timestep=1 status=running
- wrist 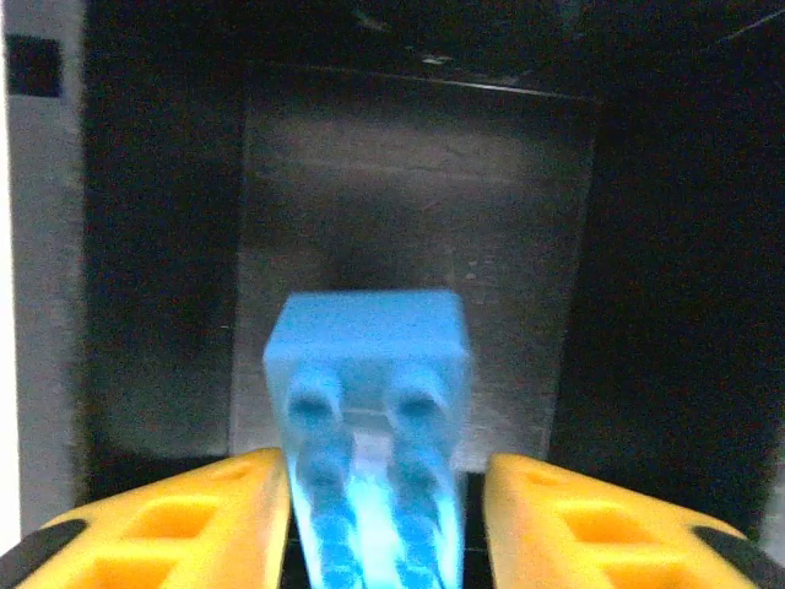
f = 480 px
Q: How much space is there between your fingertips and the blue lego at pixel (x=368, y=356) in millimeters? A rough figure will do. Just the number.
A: 30
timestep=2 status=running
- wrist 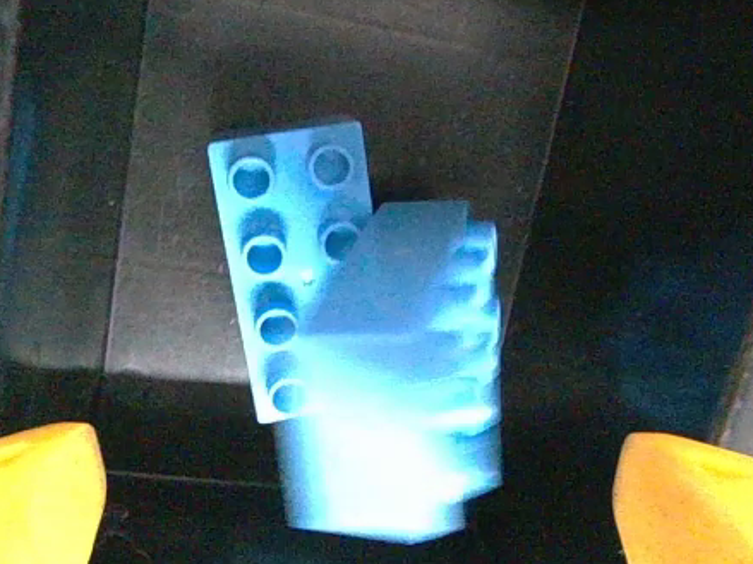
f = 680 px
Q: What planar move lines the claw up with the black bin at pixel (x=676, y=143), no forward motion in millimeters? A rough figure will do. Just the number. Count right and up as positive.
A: [56, 32]
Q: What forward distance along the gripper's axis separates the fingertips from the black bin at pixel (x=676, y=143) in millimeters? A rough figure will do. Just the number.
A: 44
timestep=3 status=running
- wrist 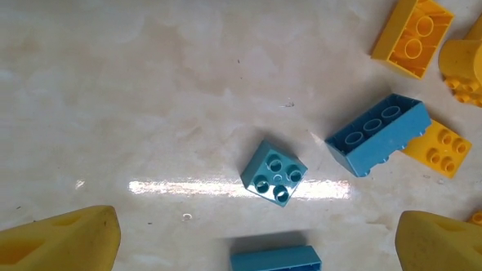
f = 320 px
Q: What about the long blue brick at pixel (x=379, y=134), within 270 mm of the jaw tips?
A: Yes.
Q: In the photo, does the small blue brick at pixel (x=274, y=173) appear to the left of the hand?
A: No.
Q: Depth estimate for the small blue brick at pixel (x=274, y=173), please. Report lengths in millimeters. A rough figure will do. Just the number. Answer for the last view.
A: 208
